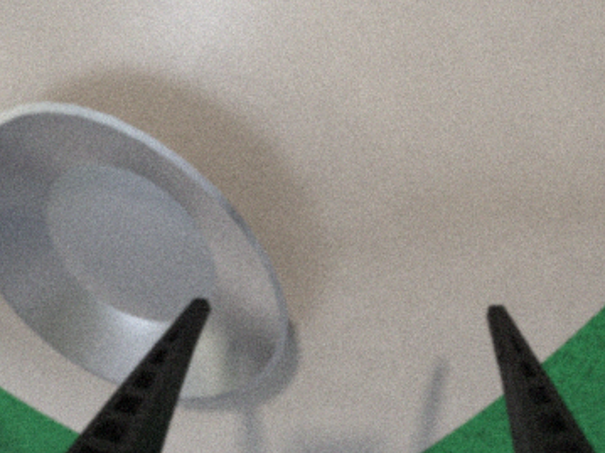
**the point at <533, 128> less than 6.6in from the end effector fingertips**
Yes.

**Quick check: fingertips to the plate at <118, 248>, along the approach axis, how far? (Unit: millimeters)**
Estimated 32mm.

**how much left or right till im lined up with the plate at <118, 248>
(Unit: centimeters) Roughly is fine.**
Estimate: 9cm to the left.

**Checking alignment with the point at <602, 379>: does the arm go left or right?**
right

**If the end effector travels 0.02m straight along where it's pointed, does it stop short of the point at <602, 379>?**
Yes.

